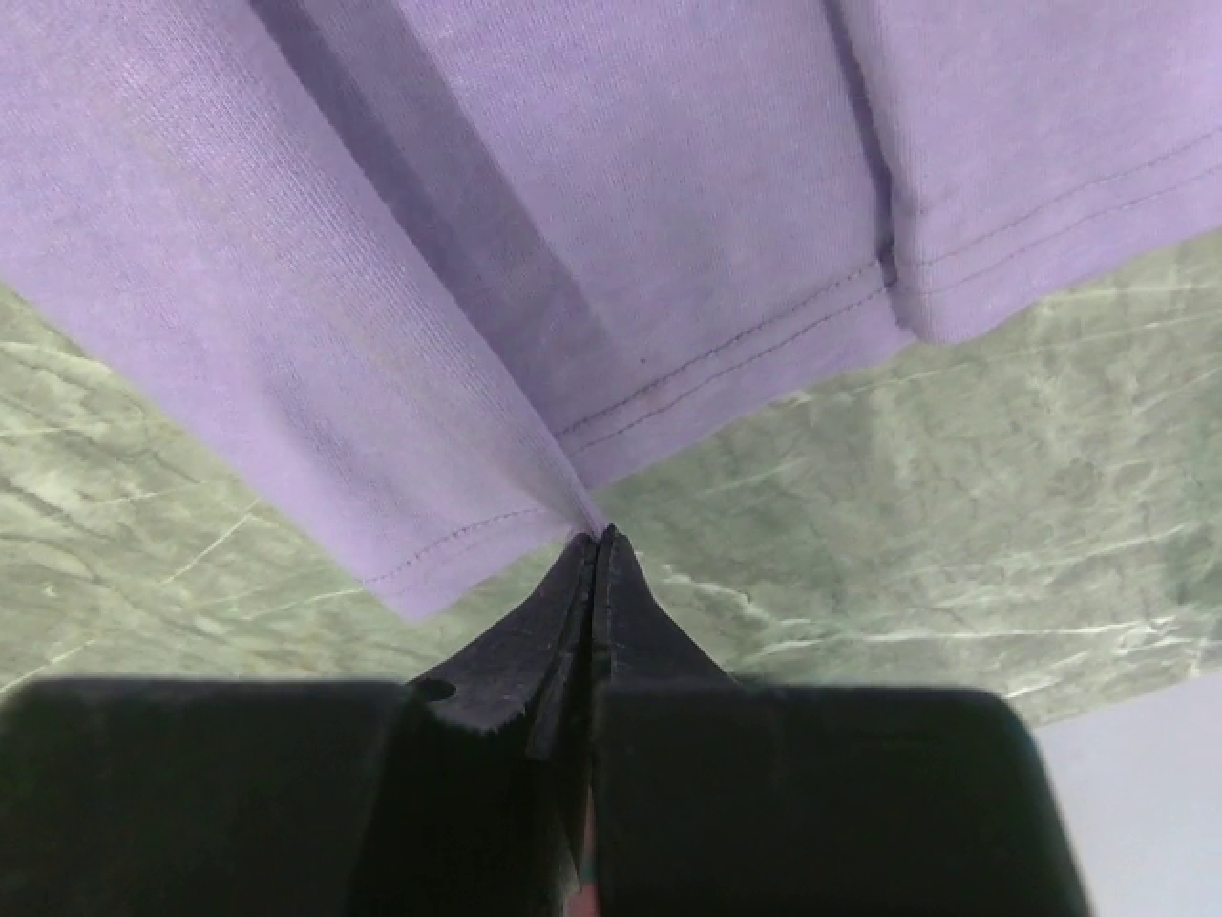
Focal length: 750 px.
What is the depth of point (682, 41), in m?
0.111
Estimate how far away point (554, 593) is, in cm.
10.8
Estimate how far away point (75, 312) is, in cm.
12.4
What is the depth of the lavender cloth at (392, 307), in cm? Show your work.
True span ≈ 17.2 cm
Edges: (39, 307), (1020, 307)
Span in pixels = 1020 − 39 = 981 px
Distance from the camera = focal length × true span ÷ span in pixels = 750 × 17.2 ÷ 981 = 13.1 cm
